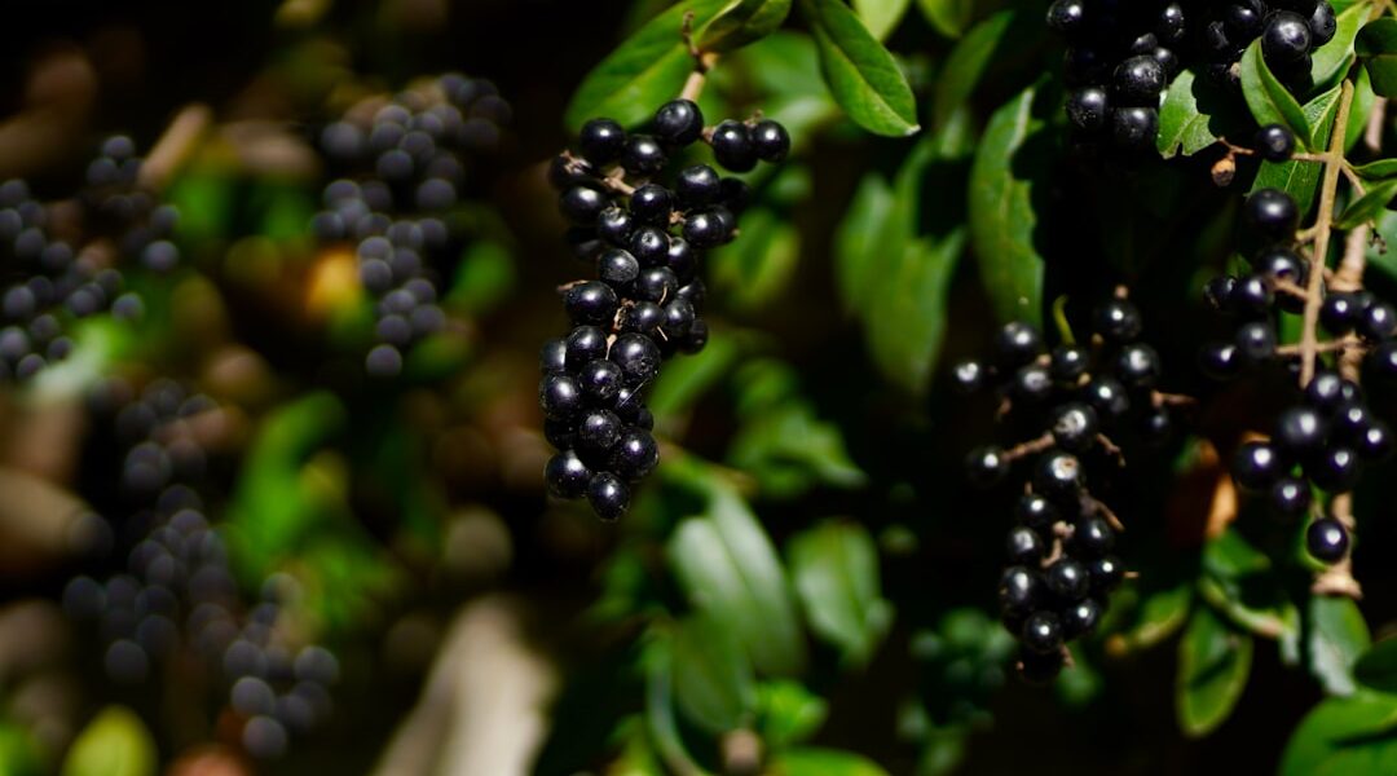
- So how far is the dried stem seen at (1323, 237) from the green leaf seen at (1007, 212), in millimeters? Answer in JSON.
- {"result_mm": 62}
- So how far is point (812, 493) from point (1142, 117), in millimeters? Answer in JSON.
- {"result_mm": 140}
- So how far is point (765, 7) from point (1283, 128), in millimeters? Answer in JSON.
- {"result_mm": 84}
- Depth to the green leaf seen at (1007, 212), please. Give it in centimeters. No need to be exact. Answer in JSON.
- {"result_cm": 29}
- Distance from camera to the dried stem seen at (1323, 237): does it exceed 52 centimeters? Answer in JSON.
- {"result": false}
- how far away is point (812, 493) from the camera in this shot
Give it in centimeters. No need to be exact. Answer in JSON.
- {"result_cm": 37}
